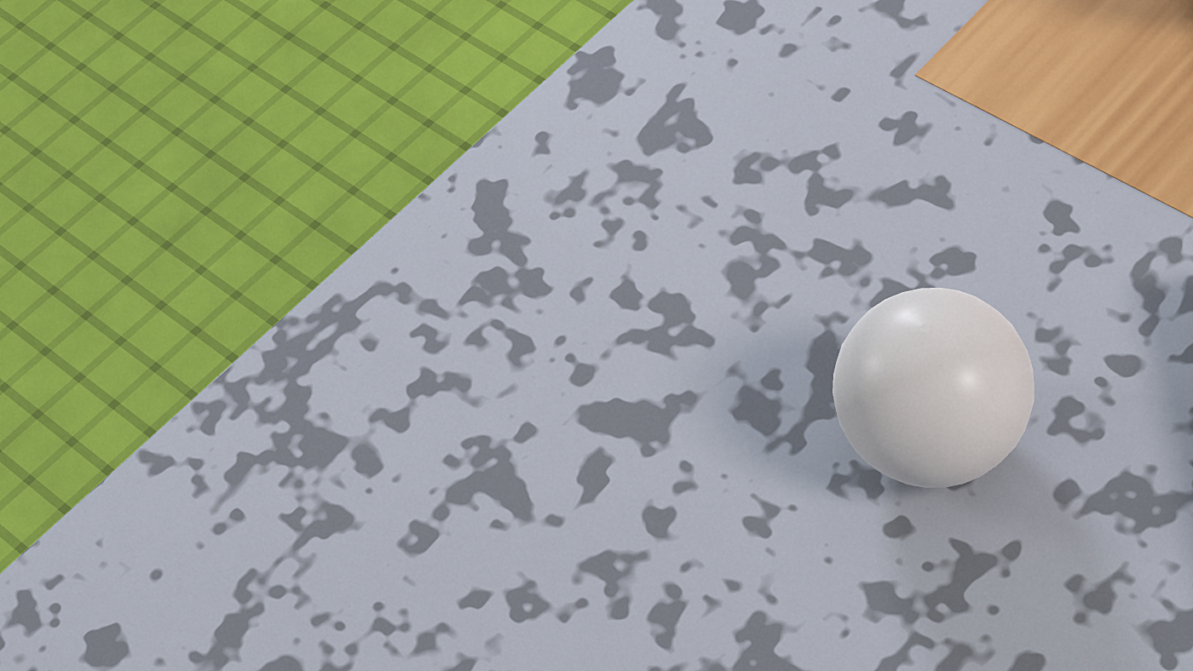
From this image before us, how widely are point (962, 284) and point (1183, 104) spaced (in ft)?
0.22

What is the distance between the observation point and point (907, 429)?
1.653 feet

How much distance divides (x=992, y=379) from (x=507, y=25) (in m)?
1.45

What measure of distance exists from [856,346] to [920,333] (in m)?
0.01

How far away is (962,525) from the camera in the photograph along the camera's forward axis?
52.4 cm

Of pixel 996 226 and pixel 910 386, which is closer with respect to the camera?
pixel 910 386

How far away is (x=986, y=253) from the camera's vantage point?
1.849 ft

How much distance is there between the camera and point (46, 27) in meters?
2.02

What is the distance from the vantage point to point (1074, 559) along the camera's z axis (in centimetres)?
51.4

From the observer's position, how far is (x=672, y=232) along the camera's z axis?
583 mm

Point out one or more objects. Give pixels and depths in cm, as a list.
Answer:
- ball (933, 387): 50.1 cm

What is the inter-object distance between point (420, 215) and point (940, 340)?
0.480ft

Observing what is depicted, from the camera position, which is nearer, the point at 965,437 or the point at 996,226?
the point at 965,437

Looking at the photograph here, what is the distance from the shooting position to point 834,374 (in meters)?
0.52

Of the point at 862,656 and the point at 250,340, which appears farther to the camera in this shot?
the point at 250,340

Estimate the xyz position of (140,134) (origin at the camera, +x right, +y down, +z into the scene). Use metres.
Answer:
(-0.337, -0.149, 1.929)

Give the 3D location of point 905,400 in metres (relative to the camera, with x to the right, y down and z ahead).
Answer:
(0.059, 0.013, 0.502)

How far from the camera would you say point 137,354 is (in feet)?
5.91
